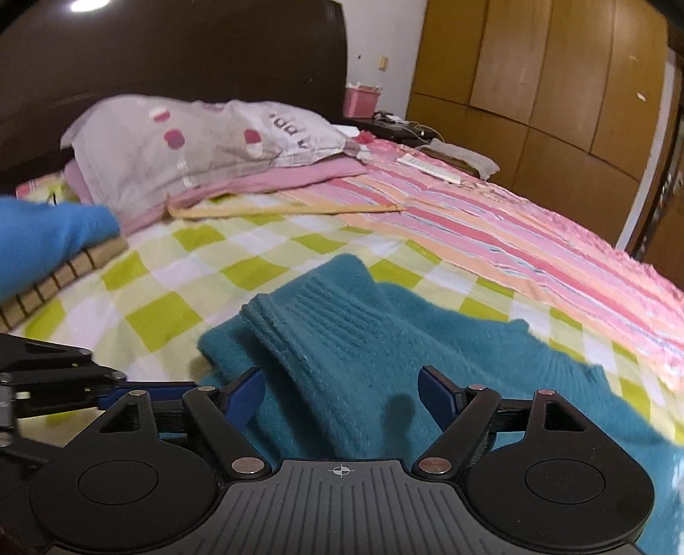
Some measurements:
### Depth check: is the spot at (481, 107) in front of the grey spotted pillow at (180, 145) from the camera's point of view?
no

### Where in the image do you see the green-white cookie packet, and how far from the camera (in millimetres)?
This photo doesn't show any green-white cookie packet.

